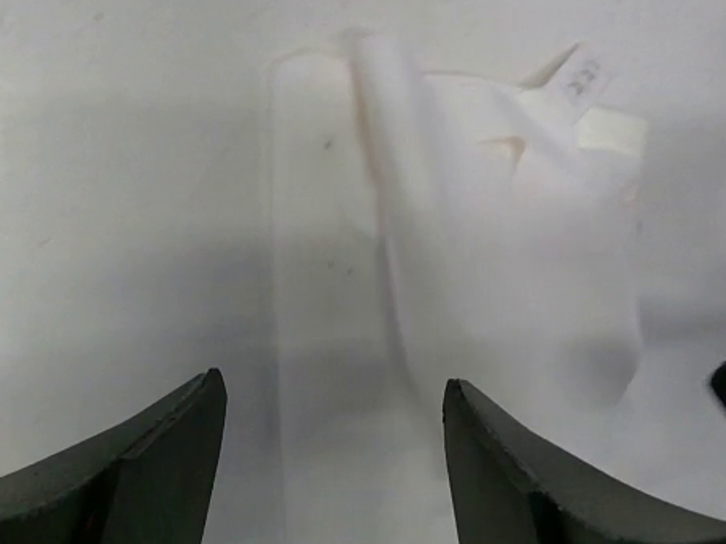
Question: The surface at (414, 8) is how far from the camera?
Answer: ~8.7 inches

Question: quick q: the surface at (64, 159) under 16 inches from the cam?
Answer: yes

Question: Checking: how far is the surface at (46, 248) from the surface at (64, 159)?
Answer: ~1.0 inches

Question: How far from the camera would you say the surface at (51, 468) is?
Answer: ~3.4 inches

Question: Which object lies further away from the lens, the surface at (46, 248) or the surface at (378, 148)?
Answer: the surface at (378, 148)

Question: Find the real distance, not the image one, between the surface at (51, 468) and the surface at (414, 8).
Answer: ~7.5 inches

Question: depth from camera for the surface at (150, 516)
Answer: ~3.8 inches

